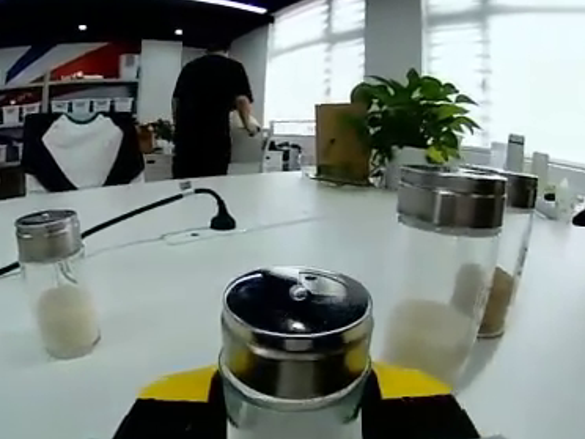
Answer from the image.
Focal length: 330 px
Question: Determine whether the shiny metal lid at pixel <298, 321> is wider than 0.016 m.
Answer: Yes.

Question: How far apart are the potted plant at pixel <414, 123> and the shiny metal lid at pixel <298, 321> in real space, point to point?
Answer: ~0.882 m.

